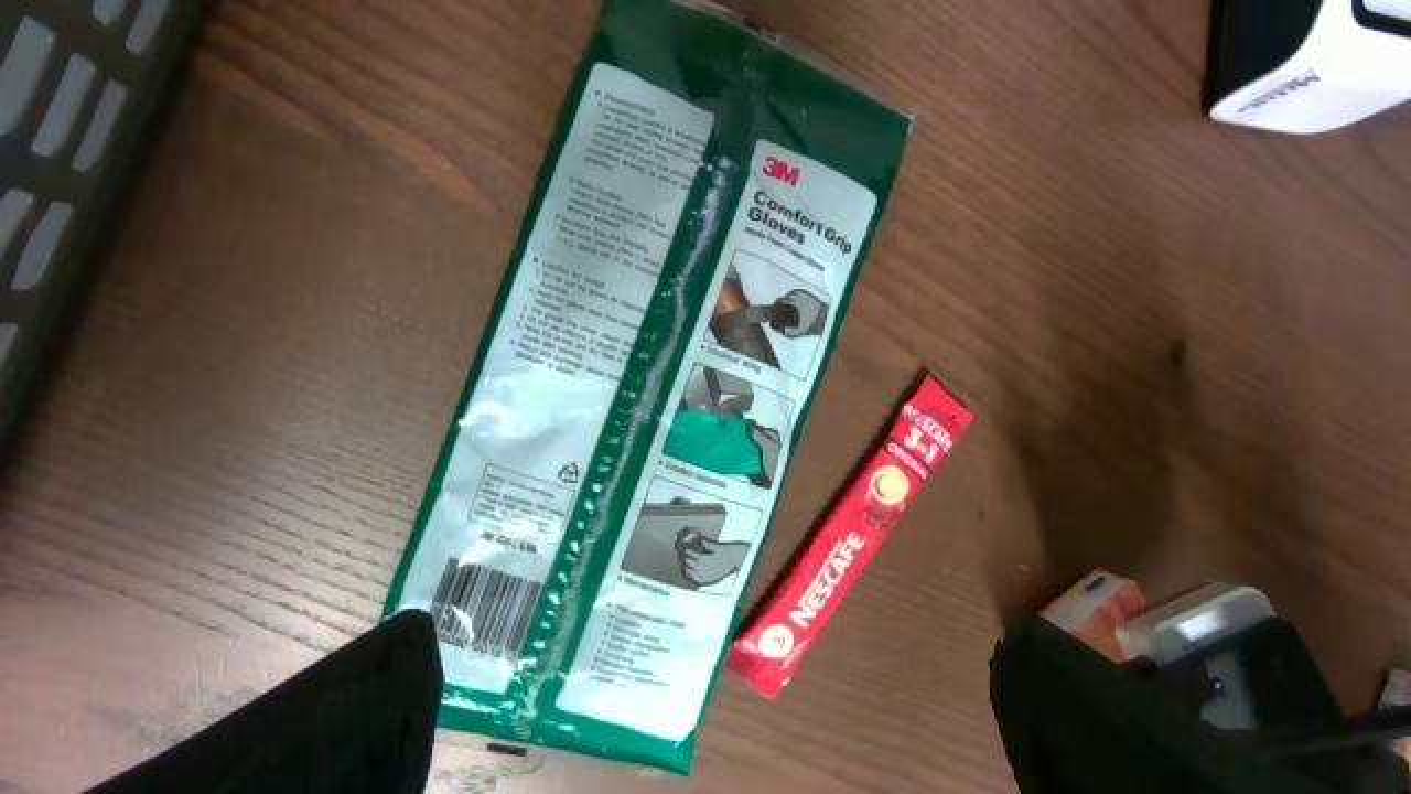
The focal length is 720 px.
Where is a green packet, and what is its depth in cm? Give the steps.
Position in the image: (722, 164)
Edges: (486, 334), (796, 442)
Size in the image = √((796 - 486)² + (442 - 334)²) = 328 px
Actual size ≈ 13.1 cm
Depth = focal length × actual size / size in the image = 720 × 13.1 / 328 = 28.8 cm
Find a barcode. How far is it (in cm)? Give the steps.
Position in the image: (481, 605)
Edges: (436, 596), (527, 623)
Size in the image = √((527 - 436)² + (623 - 596)²) = 95 px
Actual size ≈ 3.5 cm
Depth = focal length × actual size / size in the image = 720 × 3.5 / 95 = 26.5 cm
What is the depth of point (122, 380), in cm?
24.4
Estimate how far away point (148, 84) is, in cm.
21.5
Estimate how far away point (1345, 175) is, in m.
0.398
